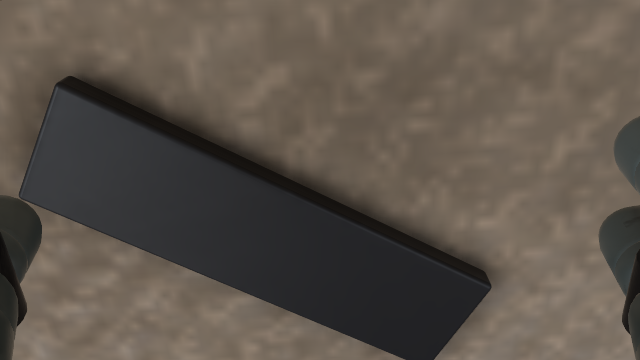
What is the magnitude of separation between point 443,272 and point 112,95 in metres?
0.141

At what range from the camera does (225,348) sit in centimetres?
24.8

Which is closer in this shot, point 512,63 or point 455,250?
point 512,63

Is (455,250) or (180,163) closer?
(180,163)

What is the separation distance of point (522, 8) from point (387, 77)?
50 millimetres

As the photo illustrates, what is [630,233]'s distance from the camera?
0.120m

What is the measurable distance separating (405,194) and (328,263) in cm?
4.1

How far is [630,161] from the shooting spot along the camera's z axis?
11.2 cm

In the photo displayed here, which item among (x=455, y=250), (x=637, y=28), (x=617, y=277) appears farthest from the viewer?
(x=455, y=250)

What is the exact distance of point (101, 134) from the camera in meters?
0.191

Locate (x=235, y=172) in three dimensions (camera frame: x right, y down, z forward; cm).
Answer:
(-3.0, -0.3, 19.7)

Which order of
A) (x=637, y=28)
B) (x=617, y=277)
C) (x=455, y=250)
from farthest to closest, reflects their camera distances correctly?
1. (x=455, y=250)
2. (x=637, y=28)
3. (x=617, y=277)

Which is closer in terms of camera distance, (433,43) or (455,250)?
(433,43)

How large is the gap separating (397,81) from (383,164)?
0.107ft

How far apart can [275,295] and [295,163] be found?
0.180ft

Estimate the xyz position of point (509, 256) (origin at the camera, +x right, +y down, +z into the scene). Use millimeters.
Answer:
(79, 32, 228)

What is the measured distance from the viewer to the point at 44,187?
0.200 meters

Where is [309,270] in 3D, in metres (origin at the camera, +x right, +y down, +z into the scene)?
(-0.004, 0.036, 0.216)

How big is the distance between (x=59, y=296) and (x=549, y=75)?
0.216 meters

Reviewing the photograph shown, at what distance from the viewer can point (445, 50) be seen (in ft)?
0.627

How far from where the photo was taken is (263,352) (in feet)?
0.817

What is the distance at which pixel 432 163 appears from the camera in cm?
20.9

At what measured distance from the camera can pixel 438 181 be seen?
21.3 centimetres
